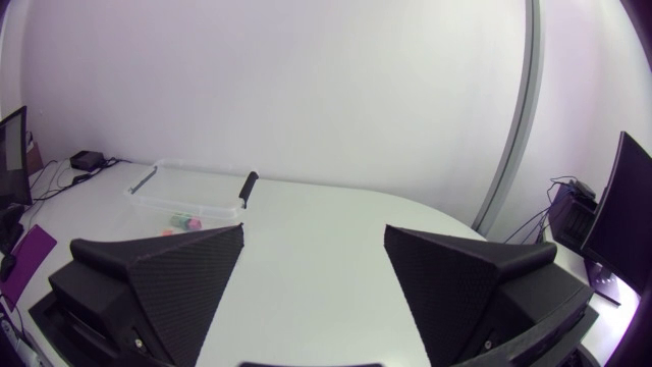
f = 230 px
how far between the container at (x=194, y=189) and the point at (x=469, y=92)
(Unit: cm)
About 93.6 cm.
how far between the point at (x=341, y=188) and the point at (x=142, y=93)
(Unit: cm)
About 88.6 cm.
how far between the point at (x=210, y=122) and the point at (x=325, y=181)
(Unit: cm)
About 47.5 cm.
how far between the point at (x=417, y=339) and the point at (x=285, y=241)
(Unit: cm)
About 39.2 cm.
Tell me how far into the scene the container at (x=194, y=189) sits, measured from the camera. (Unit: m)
Roughly 0.551 m from the viewpoint.
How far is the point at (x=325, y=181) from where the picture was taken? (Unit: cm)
85.5 cm or so.
